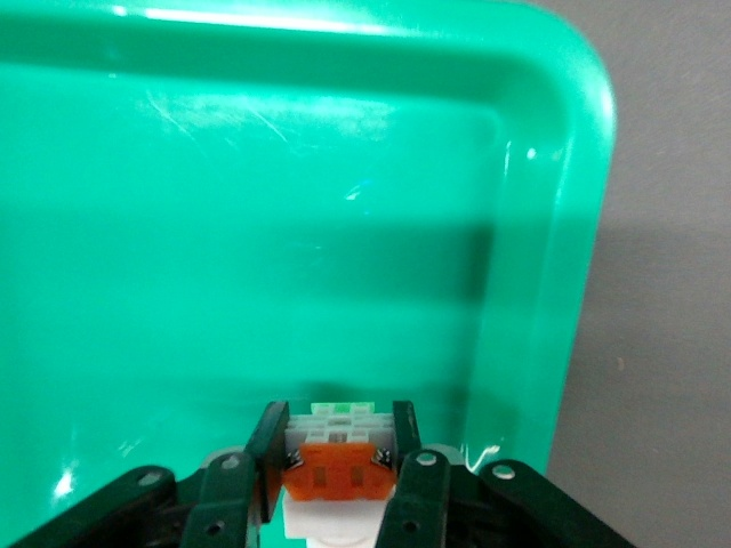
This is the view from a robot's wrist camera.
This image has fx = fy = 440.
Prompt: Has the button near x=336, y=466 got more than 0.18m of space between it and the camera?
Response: no

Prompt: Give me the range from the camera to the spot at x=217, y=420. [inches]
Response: 8

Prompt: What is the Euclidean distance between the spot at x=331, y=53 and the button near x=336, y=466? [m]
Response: 0.13

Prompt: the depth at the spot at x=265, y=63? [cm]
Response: 14

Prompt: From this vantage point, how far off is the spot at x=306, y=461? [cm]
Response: 14

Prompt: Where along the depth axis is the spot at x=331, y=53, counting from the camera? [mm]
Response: 137

